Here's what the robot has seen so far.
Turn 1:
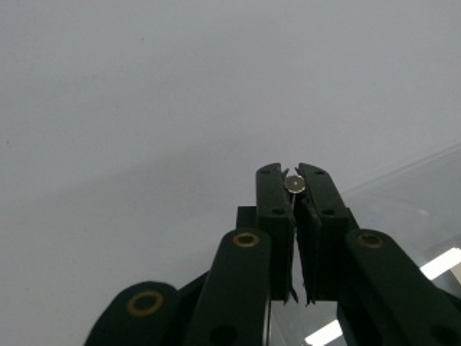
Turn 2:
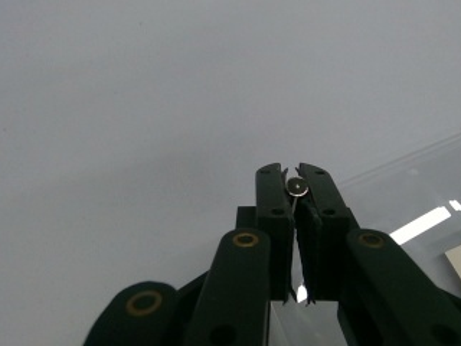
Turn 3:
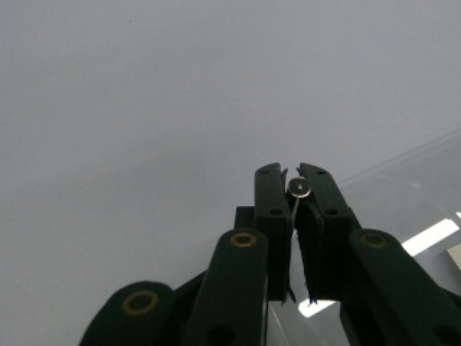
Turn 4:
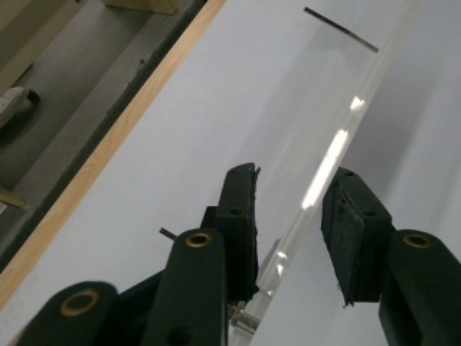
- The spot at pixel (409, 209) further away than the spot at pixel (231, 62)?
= no
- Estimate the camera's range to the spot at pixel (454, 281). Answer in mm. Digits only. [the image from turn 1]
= 139
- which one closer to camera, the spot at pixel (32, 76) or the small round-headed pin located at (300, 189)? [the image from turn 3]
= small round-headed pin located at (300, 189)
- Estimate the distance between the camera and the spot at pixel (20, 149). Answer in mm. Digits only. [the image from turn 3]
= 155
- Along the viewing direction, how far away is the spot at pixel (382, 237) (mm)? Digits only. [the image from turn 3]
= 71
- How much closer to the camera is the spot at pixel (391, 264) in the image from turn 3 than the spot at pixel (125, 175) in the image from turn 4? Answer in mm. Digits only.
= 345
